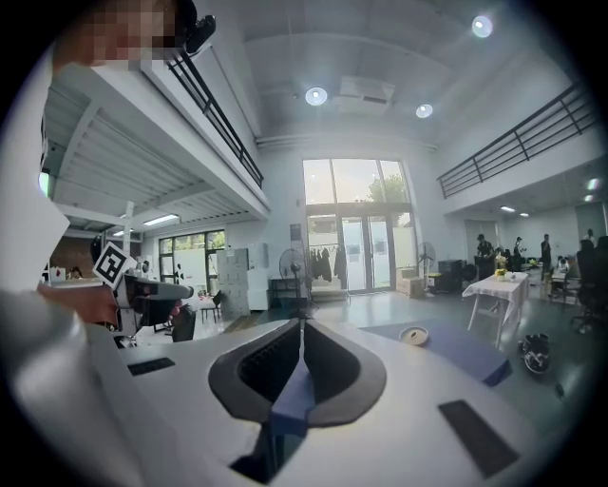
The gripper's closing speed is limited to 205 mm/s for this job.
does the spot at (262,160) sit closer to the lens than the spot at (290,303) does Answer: nope
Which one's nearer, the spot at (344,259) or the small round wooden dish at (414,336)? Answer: small round wooden dish at (414,336)
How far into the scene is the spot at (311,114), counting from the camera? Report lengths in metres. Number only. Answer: 3.50
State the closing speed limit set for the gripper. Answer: The gripper's closing speed limit is 205 mm/s.
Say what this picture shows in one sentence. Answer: A fisheye view shows a gripper holding a strip of blue material in a bright, high-ceilinged workspace with glass doors at the far end.
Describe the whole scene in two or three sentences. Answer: A gripper with dark jaws is in the foreground, pinching a blue strip above a pale surface, with a small round object and a flat blue item beyond it. Behind is a tall room with upper-level railings, round ceiling lights, standing fans and large glass doors. Several people are on the right side, near a table with a pale cloth, and part of a person with a blurred face is at the upper left.
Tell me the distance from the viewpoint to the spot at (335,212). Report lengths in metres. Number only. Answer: 4.23
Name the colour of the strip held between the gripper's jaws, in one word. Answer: Blue
